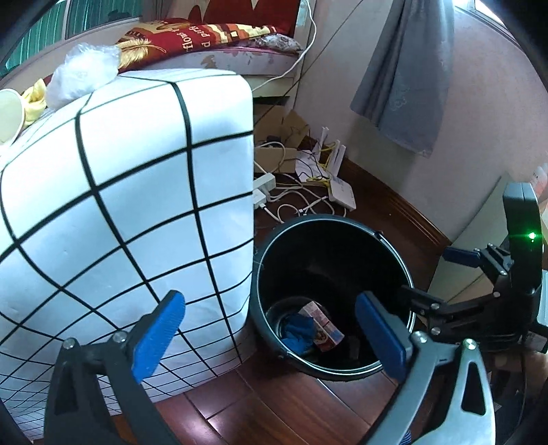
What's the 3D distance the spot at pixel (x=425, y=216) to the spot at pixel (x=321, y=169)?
~479 millimeters.
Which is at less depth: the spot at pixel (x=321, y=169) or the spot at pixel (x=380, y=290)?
The spot at pixel (x=380, y=290).
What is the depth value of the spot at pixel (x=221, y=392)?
~322 millimeters.
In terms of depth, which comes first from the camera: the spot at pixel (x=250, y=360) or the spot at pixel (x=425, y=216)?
The spot at pixel (x=250, y=360).
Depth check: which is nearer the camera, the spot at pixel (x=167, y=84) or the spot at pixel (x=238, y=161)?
The spot at pixel (x=167, y=84).
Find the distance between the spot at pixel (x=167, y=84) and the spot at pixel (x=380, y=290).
~382 millimeters.
